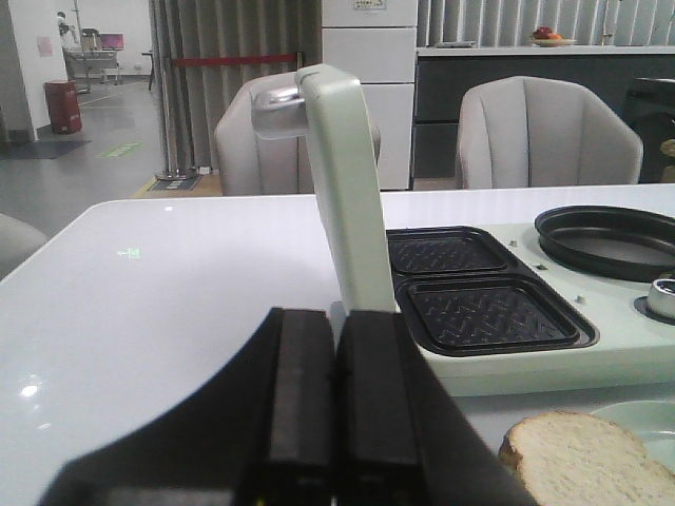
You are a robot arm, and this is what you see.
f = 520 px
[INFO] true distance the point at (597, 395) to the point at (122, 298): 47 cm.
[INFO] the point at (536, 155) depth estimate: 140 cm.
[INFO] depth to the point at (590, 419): 34 cm.
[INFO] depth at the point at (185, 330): 50 cm.
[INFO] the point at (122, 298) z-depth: 57 cm.
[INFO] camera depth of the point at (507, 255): 52 cm.
